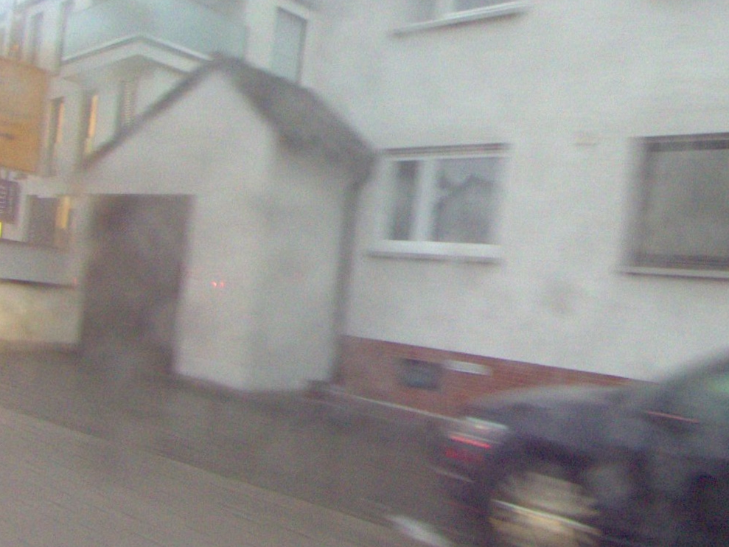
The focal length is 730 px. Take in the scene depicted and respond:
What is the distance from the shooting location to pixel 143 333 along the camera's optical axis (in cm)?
1046

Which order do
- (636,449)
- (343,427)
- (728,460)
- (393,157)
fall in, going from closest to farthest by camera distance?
(728,460) < (636,449) < (343,427) < (393,157)

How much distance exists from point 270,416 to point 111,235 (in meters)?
4.21

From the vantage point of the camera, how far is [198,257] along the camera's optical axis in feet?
31.6

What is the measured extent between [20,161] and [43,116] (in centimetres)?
73

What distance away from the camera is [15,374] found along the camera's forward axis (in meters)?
8.93

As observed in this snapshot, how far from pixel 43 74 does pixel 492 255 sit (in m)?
7.31

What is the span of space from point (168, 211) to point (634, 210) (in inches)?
243

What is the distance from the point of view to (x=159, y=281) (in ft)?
33.9

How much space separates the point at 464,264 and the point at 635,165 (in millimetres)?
2268

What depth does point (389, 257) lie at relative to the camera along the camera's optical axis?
9336mm

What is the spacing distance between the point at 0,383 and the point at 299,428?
3241 millimetres

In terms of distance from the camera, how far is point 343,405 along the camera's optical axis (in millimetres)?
9056

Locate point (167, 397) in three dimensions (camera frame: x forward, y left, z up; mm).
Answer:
(8206, 2089, -1308)

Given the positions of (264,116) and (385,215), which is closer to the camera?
(264,116)

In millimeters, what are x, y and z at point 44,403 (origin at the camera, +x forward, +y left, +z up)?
(7412, 3008, -1208)

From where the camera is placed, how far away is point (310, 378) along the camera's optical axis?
9480 mm

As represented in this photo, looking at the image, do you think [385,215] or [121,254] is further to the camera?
[121,254]

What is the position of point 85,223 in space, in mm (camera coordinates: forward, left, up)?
(11533, 4043, 680)

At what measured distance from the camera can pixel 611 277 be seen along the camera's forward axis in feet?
23.7

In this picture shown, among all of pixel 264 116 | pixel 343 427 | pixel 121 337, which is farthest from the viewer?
pixel 121 337

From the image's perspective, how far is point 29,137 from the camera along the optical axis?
37.6 ft

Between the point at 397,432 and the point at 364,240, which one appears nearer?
the point at 397,432
